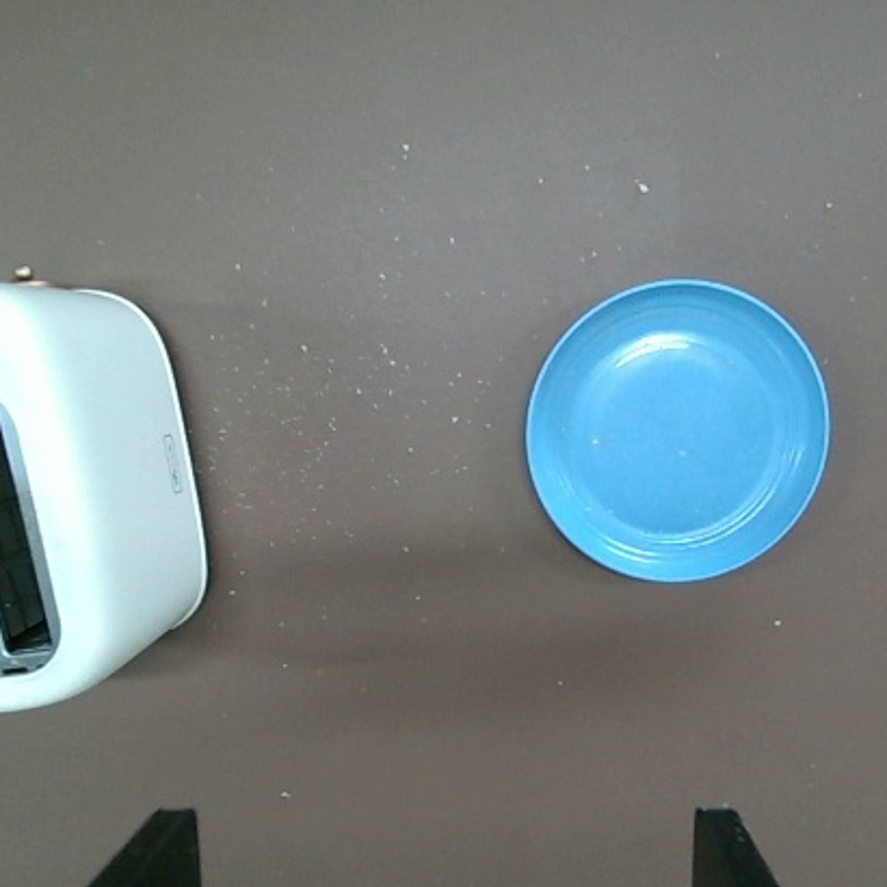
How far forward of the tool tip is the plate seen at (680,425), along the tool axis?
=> About 40.8 centimeters.
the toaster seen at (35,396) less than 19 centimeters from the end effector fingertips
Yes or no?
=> no
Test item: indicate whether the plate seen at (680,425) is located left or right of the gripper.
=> Right, no doubt.
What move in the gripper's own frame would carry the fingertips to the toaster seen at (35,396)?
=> You'd move 21.8 centimeters to the left, 9.5 centimeters up and 25.1 centimeters forward.
